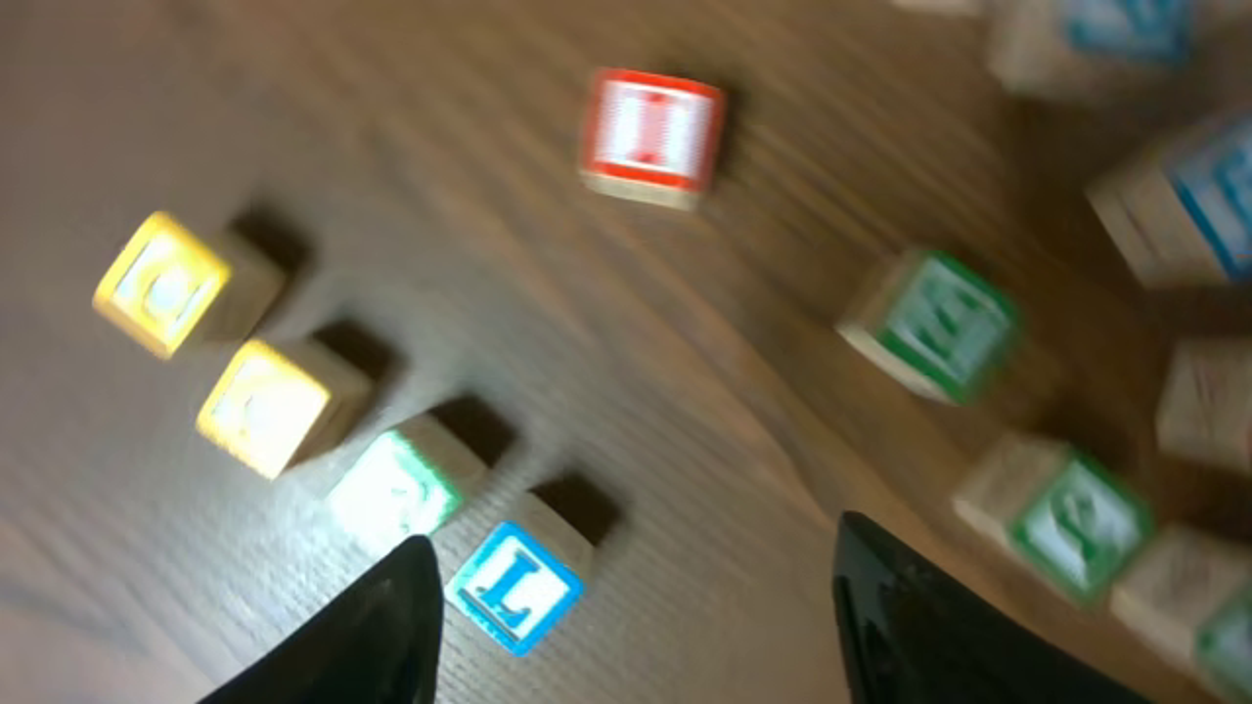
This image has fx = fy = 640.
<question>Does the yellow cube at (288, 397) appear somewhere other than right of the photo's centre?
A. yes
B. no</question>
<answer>A.</answer>
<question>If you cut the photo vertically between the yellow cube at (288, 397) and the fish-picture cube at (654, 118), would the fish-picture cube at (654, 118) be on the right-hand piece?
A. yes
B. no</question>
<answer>A.</answer>
